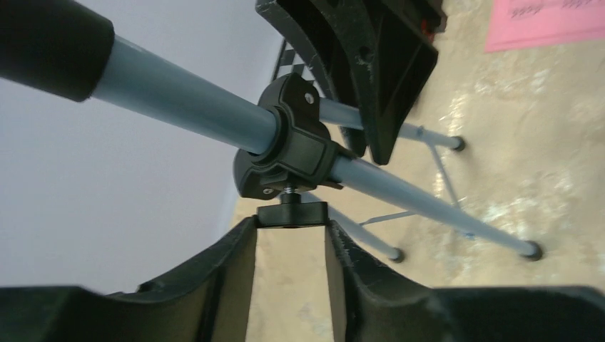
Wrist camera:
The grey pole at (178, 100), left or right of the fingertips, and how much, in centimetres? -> Something like 3.0 centimetres to the left.
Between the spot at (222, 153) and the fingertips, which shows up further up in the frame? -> In the frame, the spot at (222, 153) appears further up.
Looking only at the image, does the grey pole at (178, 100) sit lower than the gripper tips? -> No.
